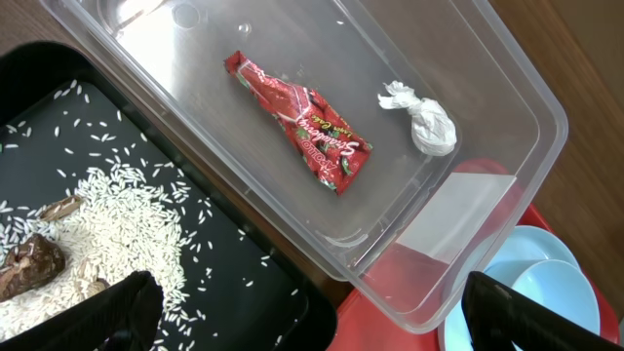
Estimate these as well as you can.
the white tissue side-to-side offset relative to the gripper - 10.4cm to the right
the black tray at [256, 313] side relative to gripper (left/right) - Left
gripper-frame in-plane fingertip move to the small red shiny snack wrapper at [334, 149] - 1.9cm to the right; 2.3cm down
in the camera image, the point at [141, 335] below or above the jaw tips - Below
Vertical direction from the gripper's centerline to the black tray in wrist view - Down
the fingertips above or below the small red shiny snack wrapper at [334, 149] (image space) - Below
